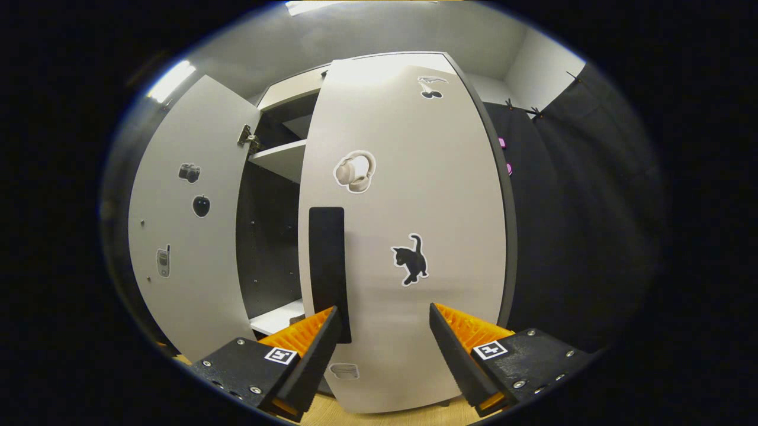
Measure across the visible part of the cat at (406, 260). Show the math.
Real span ≈ 3.6 cm
Opposite edges: (394, 263), (424, 256)
Apparent span = √((424 − 394)² + (263 − 256)²) = 31 px
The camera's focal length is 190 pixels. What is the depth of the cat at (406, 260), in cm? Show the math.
Distance = focal length × real span / apparent span = 190 × 3.6 / 31 = 22.1 cm
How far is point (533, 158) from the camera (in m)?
0.558
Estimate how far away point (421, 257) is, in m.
0.210
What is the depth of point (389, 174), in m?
0.225
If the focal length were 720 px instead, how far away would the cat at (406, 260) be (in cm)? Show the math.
Distance = focal length × real span / apparent span = 720 × 3.6 / 31 = 83.6 cm
